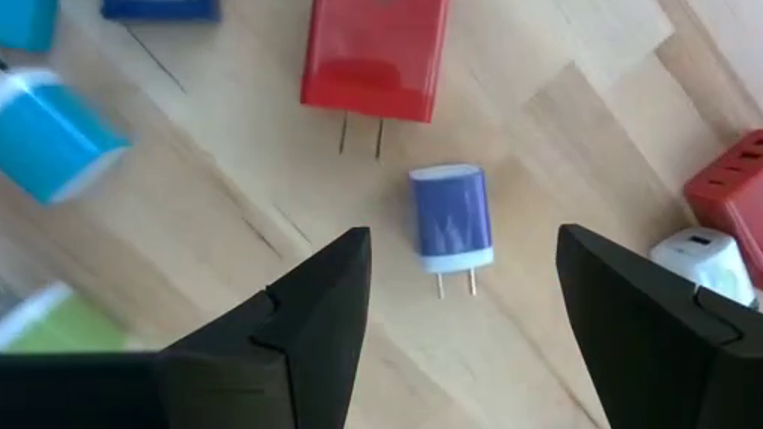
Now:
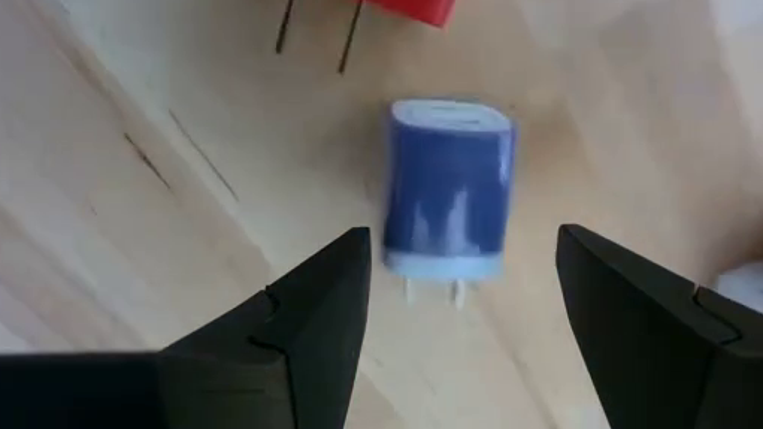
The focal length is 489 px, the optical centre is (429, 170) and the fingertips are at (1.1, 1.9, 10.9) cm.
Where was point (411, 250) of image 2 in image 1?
[436, 254]
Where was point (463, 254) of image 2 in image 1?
[465, 251]
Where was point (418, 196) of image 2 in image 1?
[434, 220]
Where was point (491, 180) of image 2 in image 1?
[475, 202]
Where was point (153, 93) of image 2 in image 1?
[264, 193]
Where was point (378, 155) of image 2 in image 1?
[406, 203]
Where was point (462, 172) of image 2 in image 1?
[457, 201]
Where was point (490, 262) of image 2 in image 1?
[484, 253]
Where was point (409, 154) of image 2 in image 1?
[425, 196]
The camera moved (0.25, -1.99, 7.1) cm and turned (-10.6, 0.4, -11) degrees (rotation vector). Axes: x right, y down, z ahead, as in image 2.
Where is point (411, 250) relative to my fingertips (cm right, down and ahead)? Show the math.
Same point in image 1: (436, 254)
Lens distortion: small
Without the rotation = (436, 254) rotated by (10.6, -0.4, 11) degrees = (425, 163)
Parallax in y = 163 − 250 = -87 px
Pixels from centre = 163 − 170 = -7 px
Depth = (focal length × move down − pixels from centre × move ahead) ÷ parallax = (489 × (-1.99) − (-7) × 7.1) ÷ (-87) = (-973.11 − (-49.7)) ÷ (-87) = -923.41 ÷ (-87) = 10.6 cm
Right of the camera = (x − centre x) × depth ÷ focal length = (411 − 429) × 10.6 ÷ 489 = -0.4 cm
Down from the camera = (y − centre y) × depth ÷ focal length = (250 − 170) × 10.6 ÷ 489 = 1.7 cm
From the fingertips = (right, down, depth) − fingertips = (-0.4, 1.7, 10.6) − (1.1, 1.9, 10.9) = (-1.5, -0.2, -0.3) cm
Between the fingers? yes
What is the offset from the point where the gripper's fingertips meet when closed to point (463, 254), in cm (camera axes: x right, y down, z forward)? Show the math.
Same point in image 1: (465, 251)
Lens distortion: small
Without the rotation = (465, 251) rotated by (10.6, -0.4, 11) degrees = (454, 165)
Parallax in y = 165 − 254 = -89 px
Pixels from centre = 165 − 170 = -5 px
Depth = (focal length × move down − pixels from centre × move ahead) ÷ parallax = (489 × (-1.99) − (-5) × 7.1) ÷ (-89) = (-973.11 − (-35.5)) ÷ (-89) = -937.61 ÷ (-89) = 10.5 cm
Right of the camera = (x − centre x) × depth ÷ focal length = (463 − 429) × 10.5 ÷ 489 = 0.7 cm
Down from the camera = (y − centre y) × depth ÷ focal length = (254 − 170) × 10.5 ÷ 489 = 1.8 cm
From the fingertips = (right, down, depth) − fingertips = (0.7, 1.8, 10.5) − (1.1, 1.9, 10.9) = (-0.4, -0.1, -0.4) cm
Between the fingers? yes
